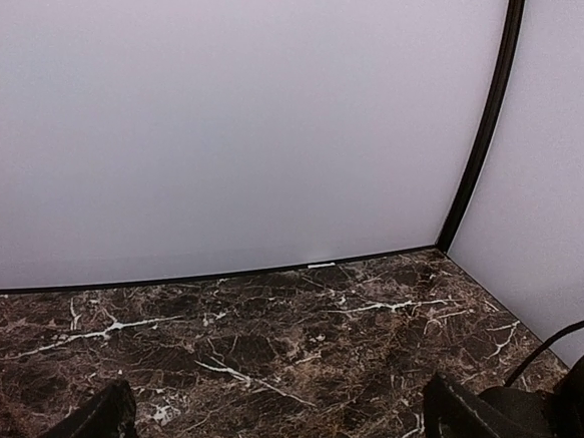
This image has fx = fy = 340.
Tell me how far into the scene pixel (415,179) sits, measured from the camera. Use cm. 73.8 cm.
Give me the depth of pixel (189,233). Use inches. 22.1 in.
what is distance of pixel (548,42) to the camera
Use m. 0.558 m.
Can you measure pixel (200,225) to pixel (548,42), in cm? 84.3 cm.
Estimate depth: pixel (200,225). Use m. 0.564 m.
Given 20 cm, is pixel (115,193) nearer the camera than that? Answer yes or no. No.
